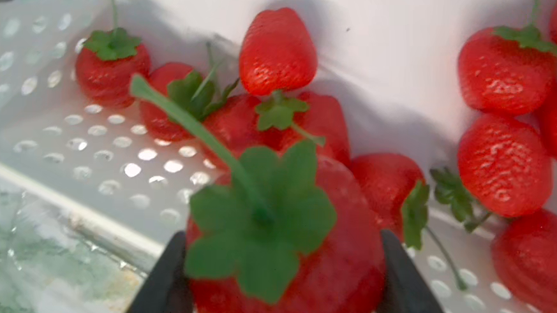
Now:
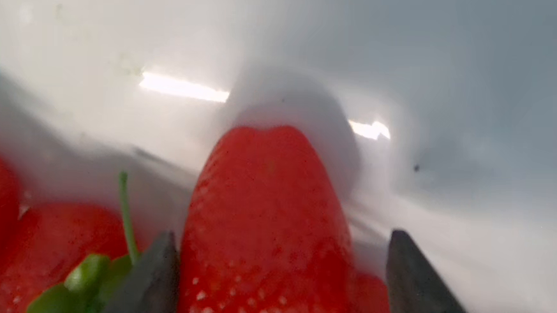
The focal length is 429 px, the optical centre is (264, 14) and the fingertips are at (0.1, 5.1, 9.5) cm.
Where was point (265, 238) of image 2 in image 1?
[282, 45]
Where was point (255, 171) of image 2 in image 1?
[275, 22]
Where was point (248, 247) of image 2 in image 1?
[274, 48]
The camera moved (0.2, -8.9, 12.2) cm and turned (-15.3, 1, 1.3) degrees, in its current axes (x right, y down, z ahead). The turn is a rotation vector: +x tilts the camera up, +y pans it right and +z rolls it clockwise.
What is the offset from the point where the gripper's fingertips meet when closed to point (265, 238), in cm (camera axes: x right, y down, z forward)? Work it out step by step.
In image 1: (282, 45)
Lens distortion: small
Without the rotation = (282, 45) rotated by (15.3, -1, -1.3) degrees = (274, -71)
Parallax in y = -71 - 238 = -309 px
Pixels from centre = -71 - 14 = -85 px
Depth = (focal length * move down - pixels from centre * move ahead) / parallax = (429 * (-8.9) - (-85) * 12.2) / (-309) = (-3818.1 - (-1037)) / (-309) = -2781.1 / (-309) = 9.0 cm
Right of the camera ~ 0.0 cm
Down from the camera ~ 4.4 cm
Offset = (right, down, depth) - fingertips = (0.0, 4.4, 9.0) - (0.1, 5.1, 9.5) = (-0.1, -0.7, -0.5) cm
Would the fingertips close on that exact spot? yes
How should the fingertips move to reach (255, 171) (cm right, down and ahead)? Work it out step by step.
In image 1: (275, 22)
Lens distortion: small
Without the rotation = (275, 22) rotated by (15.3, -1, -1.3) degrees = (267, -95)
Parallax in y = -95 - 171 = -266 px
Pixels from centre = -95 - 14 = -109 px
Depth = (focal length * move down - pixels from centre * move ahead) / parallax = (429 * (-8.9) - (-109) * 12.2) / (-266) = (-3818.1 - (-1329.8)) / (-266) = -2488.3 / (-266) = 9.4 cm
Right of the camera ~ -0.2 cm
Down from the camera ~ 3.2 cm
Offset = (right, down, depth) - fingertips = (-0.2, 3.2, 9.4) - (0.1, 5.1, 9.5) = (-0.3, -1.9, -0.1) cm
Would the fingertips close on that exact spot? maybe
